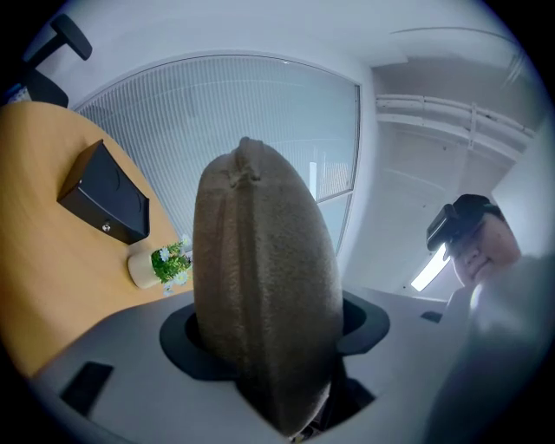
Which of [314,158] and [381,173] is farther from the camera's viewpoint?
[381,173]

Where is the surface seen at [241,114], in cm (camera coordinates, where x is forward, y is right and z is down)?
(58.2, -18.8, -56.8)

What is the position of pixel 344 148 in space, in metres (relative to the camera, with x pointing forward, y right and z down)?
(1.007, 0.608, -0.638)

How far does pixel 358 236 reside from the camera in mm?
2022

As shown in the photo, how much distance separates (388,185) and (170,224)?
8.248 feet

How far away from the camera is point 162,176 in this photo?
0.54 meters

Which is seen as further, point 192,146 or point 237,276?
point 192,146

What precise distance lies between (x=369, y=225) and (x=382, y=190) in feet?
2.13

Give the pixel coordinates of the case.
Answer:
[264,286]

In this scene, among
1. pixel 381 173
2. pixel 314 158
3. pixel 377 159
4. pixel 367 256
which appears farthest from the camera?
pixel 367 256

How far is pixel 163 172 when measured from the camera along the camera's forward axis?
53.3 centimetres

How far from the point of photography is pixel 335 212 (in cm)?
136.3

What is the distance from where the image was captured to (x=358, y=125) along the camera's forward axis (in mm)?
935

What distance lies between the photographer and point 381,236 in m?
2.04

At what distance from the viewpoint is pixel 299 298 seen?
60 millimetres

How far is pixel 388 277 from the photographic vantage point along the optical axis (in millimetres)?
2011

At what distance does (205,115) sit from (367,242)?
9.602 ft

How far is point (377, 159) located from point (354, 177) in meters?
0.55
